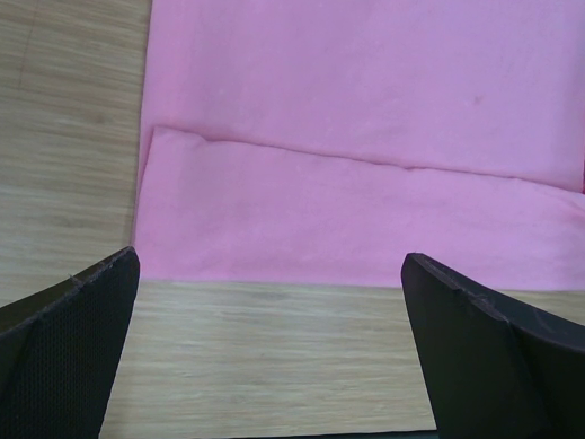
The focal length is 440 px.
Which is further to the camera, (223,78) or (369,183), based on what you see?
(369,183)

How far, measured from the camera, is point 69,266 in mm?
286

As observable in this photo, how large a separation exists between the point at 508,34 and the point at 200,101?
265mm

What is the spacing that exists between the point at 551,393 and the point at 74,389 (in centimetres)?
9.6

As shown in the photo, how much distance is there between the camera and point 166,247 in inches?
11.87

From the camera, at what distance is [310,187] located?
32.9cm

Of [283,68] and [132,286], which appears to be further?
[283,68]

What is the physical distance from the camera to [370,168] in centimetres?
34.2

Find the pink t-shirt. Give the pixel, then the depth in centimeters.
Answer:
(372, 99), 33.5 centimeters

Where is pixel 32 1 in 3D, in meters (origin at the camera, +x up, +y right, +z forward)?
(0.131, -0.157, 0.256)

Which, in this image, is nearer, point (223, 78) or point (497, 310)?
point (497, 310)

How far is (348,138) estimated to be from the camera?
1.097 ft

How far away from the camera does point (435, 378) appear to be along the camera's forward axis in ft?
0.402

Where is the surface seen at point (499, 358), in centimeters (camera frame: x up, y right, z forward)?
(-2.7, 4.1, 8.8)

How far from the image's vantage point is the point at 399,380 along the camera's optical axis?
1.263 ft

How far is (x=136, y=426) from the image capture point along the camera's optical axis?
12.51 inches

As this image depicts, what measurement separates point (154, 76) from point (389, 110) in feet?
0.574

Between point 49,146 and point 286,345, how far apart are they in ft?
0.719
